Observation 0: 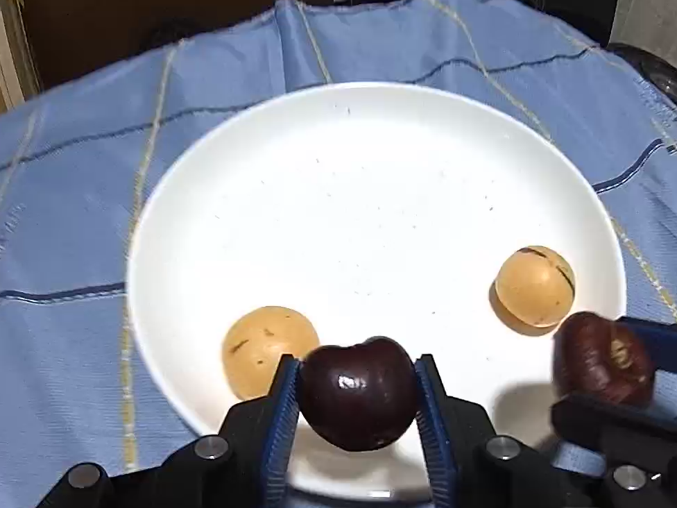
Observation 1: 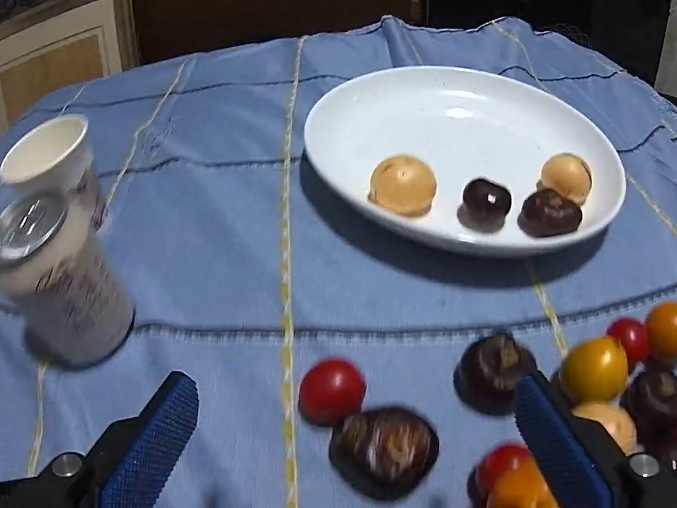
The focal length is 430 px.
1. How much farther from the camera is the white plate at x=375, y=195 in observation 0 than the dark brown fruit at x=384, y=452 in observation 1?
0.09 m
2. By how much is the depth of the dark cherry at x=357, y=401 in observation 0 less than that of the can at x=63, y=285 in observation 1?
0.07 m
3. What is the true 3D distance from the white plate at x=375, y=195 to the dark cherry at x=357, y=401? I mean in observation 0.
0.18 m
